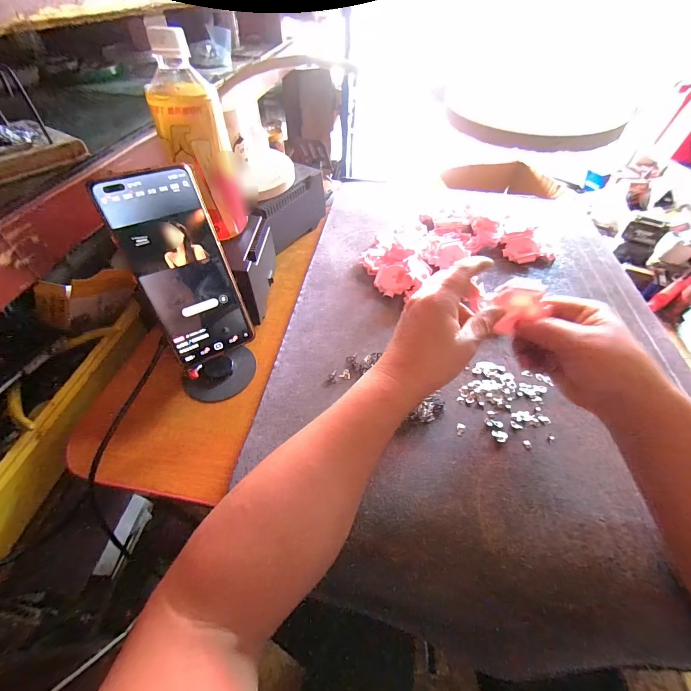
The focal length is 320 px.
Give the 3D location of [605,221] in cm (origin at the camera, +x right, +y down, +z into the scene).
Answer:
(143.0, -68.3, 174.2)

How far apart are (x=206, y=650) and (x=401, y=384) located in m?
0.20

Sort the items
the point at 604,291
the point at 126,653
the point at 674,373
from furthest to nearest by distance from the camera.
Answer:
the point at 604,291 → the point at 674,373 → the point at 126,653

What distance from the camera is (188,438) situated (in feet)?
1.04

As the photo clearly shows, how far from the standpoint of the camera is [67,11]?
285mm

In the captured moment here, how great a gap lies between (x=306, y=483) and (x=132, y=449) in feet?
0.64

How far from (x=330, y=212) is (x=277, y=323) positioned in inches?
11.84

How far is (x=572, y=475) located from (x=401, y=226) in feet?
1.41

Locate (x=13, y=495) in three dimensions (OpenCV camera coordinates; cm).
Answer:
(-30.9, 13.9, 29.5)

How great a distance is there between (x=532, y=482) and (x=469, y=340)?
15.0 cm

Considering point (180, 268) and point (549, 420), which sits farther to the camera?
point (549, 420)

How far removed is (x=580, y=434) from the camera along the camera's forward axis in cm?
32.6

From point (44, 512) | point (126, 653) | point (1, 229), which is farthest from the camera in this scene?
point (44, 512)

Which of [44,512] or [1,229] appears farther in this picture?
[44,512]

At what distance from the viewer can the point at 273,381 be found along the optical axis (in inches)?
14.09

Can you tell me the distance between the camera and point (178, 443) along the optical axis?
31.3cm

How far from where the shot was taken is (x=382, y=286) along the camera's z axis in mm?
453

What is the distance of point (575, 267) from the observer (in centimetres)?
51.7

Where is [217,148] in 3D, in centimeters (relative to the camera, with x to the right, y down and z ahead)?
(-13.3, -20.5, 33.0)

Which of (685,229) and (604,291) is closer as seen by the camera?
(604,291)

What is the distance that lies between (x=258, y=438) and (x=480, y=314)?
0.784 feet

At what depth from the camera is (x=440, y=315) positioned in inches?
10.23

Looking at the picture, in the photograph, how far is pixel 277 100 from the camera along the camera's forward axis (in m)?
1.01
